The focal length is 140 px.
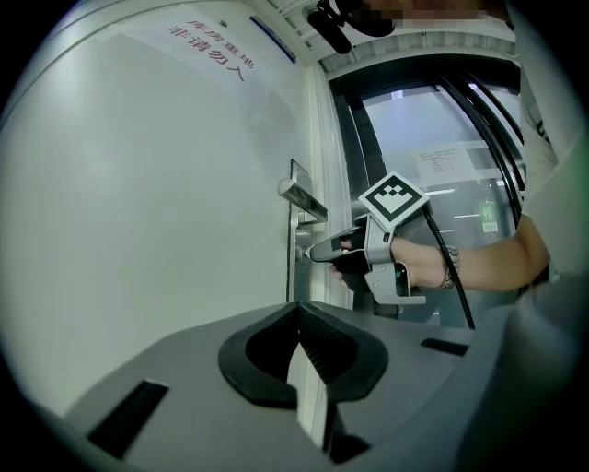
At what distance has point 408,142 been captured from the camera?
22.14 inches

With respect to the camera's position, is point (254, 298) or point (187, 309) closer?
point (187, 309)

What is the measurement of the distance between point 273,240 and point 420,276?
0.695 feet

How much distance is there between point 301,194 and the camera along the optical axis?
172 mm

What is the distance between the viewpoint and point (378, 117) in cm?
67.8

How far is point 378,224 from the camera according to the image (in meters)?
0.148

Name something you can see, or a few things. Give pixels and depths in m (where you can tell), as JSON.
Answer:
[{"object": "black cable", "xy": [464, 303]}, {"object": "handle", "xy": [301, 199], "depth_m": 0.178}]

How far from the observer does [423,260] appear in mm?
133

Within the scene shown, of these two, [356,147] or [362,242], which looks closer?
[362,242]

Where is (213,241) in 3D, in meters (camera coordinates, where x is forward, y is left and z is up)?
(0.142, 0.092, -0.008)

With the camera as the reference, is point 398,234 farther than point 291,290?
No

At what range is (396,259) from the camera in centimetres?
14.6

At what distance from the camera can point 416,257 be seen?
0.138 m

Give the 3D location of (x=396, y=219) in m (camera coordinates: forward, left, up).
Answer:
(0.134, -0.111, 0.017)

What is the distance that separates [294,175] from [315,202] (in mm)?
112

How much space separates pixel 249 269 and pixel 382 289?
0.169 metres

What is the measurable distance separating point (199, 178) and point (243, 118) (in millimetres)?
138

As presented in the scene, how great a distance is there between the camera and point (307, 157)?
0.341 metres
